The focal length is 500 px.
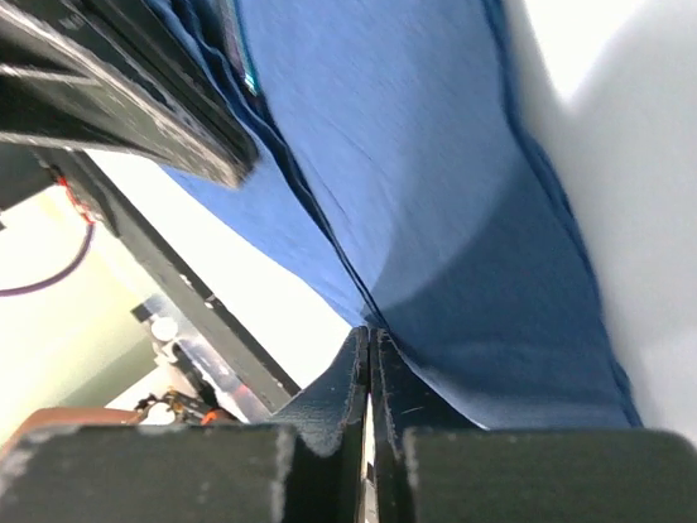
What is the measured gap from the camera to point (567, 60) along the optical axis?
0.059 metres

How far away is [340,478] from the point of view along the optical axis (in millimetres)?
46

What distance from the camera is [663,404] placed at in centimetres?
7.9

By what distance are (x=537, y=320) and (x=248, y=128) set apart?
82 mm

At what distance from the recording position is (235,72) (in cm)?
11.7

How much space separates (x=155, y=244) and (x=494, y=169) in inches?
14.08

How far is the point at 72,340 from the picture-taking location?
68.42 inches

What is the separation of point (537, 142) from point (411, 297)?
5.4 centimetres

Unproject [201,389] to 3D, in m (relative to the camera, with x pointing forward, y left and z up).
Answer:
(0.943, 0.279, -0.244)

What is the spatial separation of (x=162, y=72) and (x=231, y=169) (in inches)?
1.03

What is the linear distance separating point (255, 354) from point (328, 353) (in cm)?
16.0

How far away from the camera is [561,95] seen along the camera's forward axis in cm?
6.2

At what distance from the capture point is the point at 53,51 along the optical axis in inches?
4.23

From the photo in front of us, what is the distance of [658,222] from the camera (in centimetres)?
6.2

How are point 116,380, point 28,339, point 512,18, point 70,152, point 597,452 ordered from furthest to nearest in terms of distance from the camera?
point 116,380 > point 28,339 > point 70,152 > point 512,18 > point 597,452

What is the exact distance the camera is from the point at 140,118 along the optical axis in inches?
4.70

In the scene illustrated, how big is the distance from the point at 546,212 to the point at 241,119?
0.265ft

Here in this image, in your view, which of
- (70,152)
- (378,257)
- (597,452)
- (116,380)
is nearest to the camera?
(597,452)

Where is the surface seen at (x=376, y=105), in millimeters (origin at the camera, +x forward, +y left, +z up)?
(85, -5, 27)

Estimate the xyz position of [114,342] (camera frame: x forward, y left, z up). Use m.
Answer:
(1.861, 0.869, -0.304)

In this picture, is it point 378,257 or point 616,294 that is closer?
point 616,294

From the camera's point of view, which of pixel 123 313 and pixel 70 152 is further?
pixel 123 313

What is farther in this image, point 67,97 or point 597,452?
point 67,97
